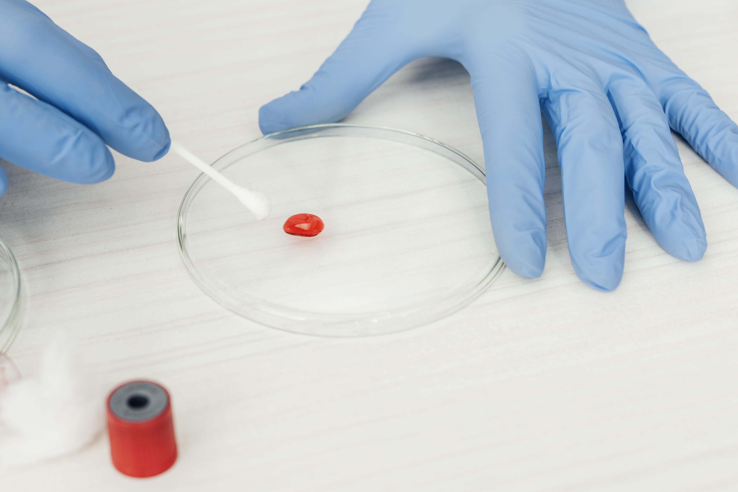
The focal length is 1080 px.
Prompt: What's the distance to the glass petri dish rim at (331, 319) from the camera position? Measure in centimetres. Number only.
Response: 30.3

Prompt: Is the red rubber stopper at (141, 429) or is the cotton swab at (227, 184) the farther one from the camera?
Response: cotton swab

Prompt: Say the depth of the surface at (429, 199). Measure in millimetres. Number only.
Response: 343

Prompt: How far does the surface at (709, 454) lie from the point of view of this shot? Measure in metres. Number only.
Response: 0.266

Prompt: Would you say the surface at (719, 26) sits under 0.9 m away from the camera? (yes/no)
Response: Yes

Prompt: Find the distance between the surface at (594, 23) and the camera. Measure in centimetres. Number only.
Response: 38.6

